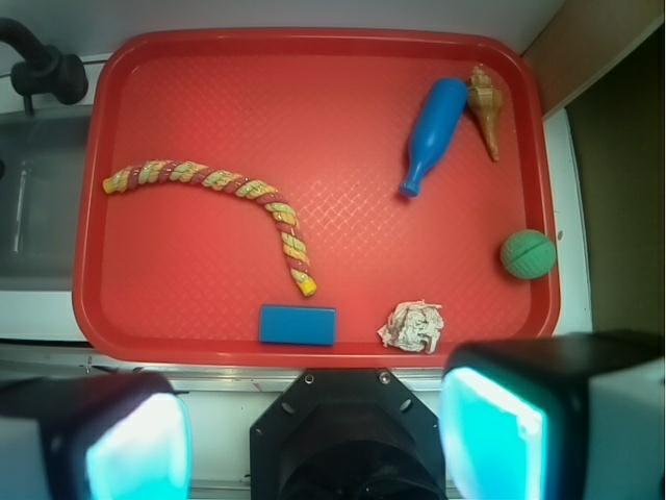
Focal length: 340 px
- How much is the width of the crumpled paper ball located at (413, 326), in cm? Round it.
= 4
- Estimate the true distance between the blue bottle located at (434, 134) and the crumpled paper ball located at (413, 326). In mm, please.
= 160
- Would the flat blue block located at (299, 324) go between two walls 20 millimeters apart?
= no
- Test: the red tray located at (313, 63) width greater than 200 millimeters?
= yes
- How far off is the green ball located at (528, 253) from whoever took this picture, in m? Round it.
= 0.27
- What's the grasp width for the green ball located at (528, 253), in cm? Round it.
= 4
